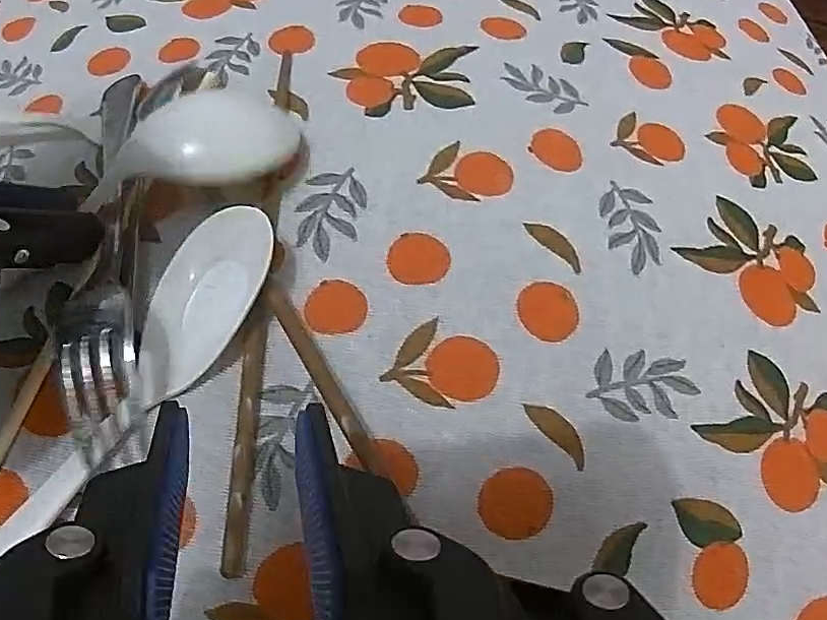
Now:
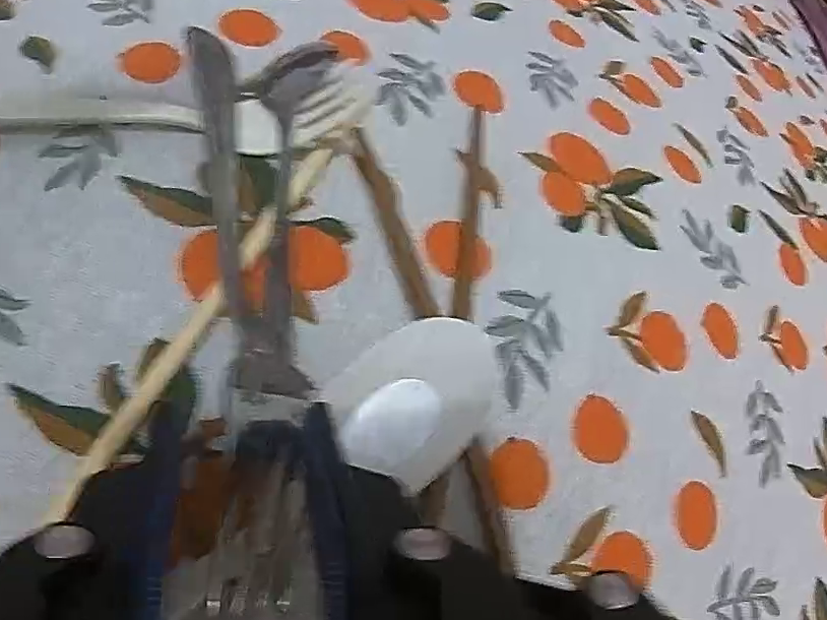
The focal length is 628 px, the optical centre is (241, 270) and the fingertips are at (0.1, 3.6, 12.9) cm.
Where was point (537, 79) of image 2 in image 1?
[346, 12]
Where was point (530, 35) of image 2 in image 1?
out of view
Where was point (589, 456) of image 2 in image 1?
[408, 281]
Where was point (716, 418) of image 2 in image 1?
[558, 223]
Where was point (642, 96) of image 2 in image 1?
out of view
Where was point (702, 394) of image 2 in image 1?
[537, 207]
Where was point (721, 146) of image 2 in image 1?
out of view
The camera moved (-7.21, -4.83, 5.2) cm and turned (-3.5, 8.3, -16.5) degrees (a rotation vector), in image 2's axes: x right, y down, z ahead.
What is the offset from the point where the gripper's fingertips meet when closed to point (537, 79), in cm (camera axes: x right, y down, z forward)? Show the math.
In image 1: (346, 12)
Lens distortion: too large to triangulate
Depth ≈ 22.2 cm
Right of the camera ≈ 11.8 cm
Down from the camera ≈ -7.6 cm
From the fingertips = (right, down, depth) − fingertips = (11.8, -7.6, 22.2) − (0.1, 3.6, 12.9) = (11.7, -11.2, 9.3) cm
Is that point where the fingertips would close? no
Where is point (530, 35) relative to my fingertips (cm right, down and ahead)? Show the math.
In image 1: out of view, so can't triangulate
Depth ≈ 23.7 cm
Right of the camera ≈ 12.5 cm
Down from the camera ≈ -10.2 cm
From the fingertips = (right, down, depth) − fingertips = (12.5, -10.2, 23.7) − (0.1, 3.6, 12.9) = (12.4, -13.8, 10.8) cm
Is that point where the fingertips would close? no
